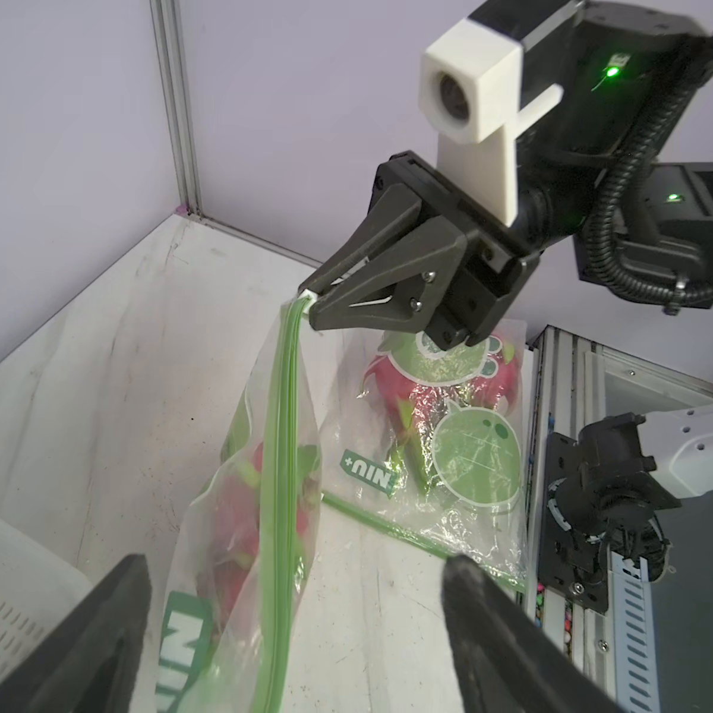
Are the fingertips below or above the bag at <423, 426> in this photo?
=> below
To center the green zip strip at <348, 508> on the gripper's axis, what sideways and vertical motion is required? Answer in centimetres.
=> 5.6 centimetres right, then 28.4 centimetres down
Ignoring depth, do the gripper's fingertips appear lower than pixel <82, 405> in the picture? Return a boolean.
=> true
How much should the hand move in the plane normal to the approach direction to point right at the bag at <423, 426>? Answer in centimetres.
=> 14.7 centimetres right, then 20.6 centimetres down
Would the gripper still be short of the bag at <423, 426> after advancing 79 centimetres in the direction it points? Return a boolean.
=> false
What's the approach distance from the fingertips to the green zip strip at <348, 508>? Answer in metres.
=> about 0.284 metres
